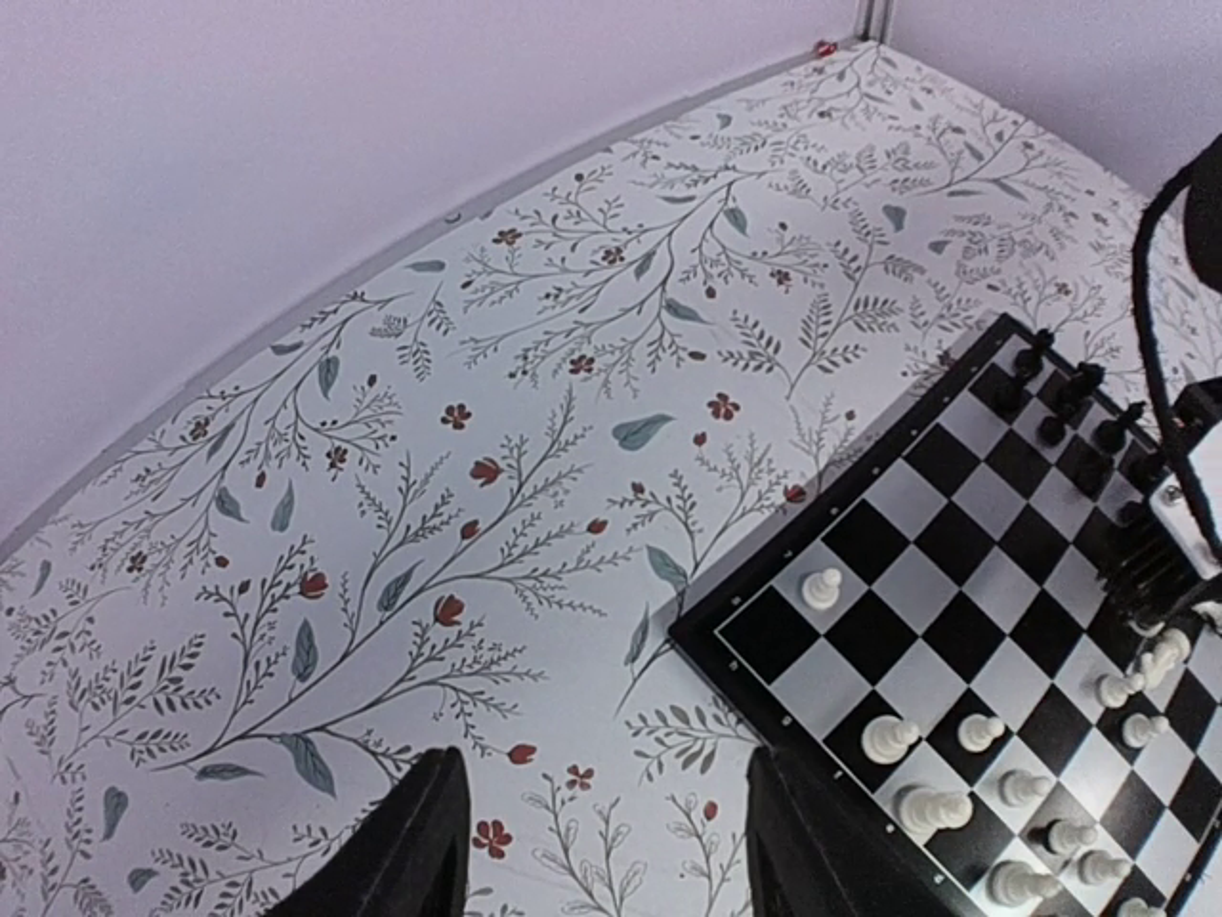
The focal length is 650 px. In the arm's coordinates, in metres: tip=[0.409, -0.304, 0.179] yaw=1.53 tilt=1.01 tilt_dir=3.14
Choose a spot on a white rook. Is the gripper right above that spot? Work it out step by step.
White rook: pixel (927, 810)
Where the gripper would land: (631, 802)
Offset right in the picture ≈ 0.119 m
Offset up in the picture ≈ -0.015 m
Picture right, in the arm's axes = (cos(yaw), sin(yaw)) = (cos(1.53), sin(1.53)) = (0.041, 0.999)
Picture up, in the arm's axes = (-sin(yaw), cos(yaw)) = (-0.999, 0.041)
Move = offset right × picture right + offset up × picture up = 0.119 × (0.041, 0.999) + (-0.015) × (-0.999, 0.041) = (0.020, 0.118) m
Target = tip + move = (0.409, -0.304) + (0.020, 0.118) = (0.429, -0.186) m
Distance to move = √(0.020² + 0.118²) = 0.120 m
Lined up (within 0.02 m)? 0.120 ≥ 0.02, so no
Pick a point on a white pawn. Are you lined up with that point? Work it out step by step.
White pawn: pixel (888, 736)
Where the gripper would land: (631, 802)
Offset right in the picture ≈ 0.103 m
Offset up in the picture ≈ 0.018 m
Picture right, in the arm's axes = (cos(yaw), sin(yaw)) = (cos(1.53), sin(1.53)) = (0.041, 0.999)
Picture up, in the arm's axes = (-sin(yaw), cos(yaw)) = (-0.999, 0.041)
Move = offset right × picture right + offset up × picture up = 0.103 × (0.041, 0.999) + 0.018 × (-0.999, 0.041) = (-0.014, 0.104) m
Target = tip + move = (0.409, -0.304) + (-0.014, 0.104) = (0.395, -0.200) m
Distance to move = √((-0.014)² + 0.104²) = 0.105 m
Lined up (within 0.02 m)? 0.105 ≥ 0.02, so no
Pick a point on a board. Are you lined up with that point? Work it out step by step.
Board: pixel (969, 549)
Where the gripper would land: (631, 802)
Offset right in the picture ≈ 0.159 m
Offset up in the picture ≈ 0.099 m
Picture right, in the arm's axes = (cos(yaw), sin(yaw)) = (cos(1.53), sin(1.53)) = (0.041, 0.999)
Picture up, in the arm's axes = (-sin(yaw), cos(yaw)) = (-0.999, 0.041)
Move = offset right × picture right + offset up × picture up = 0.159 × (0.041, 0.999) + 0.099 × (-0.999, 0.041) = (-0.092, 0.163) m
Target = tip + move = (0.409, -0.304) + (-0.092, 0.163) = (0.317, -0.141) m
Distance to move = √((-0.092)² + 0.163²) = 0.187 m
Lined up (within 0.02 m)? 0.187 ≥ 0.02, so no
